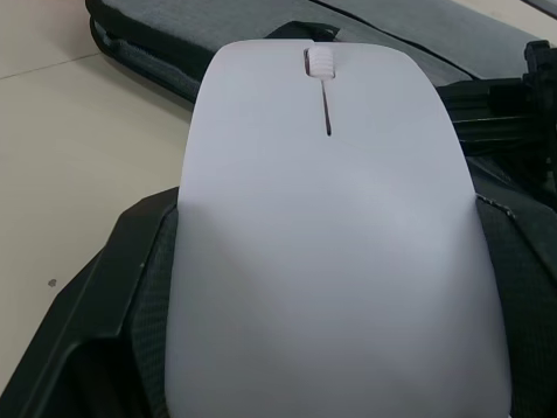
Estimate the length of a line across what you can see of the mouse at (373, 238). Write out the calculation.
Physical size ≈ 5.0 cm
Opposite edges: (176, 238), (484, 238)
Size in the image = 484 - 176 = 308 px
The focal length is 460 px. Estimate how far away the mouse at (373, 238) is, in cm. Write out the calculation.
Depth = focal length · physical size / size in the image = 460 · 5.0 / 308 = 7.5 cm
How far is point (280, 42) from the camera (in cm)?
11.0
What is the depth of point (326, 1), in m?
0.304
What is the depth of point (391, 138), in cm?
8.6
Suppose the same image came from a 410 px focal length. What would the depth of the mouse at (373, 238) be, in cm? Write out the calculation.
Depth = focal length · physical size / size in the image = 410 · 5.0 / 308 = 6.7 cm
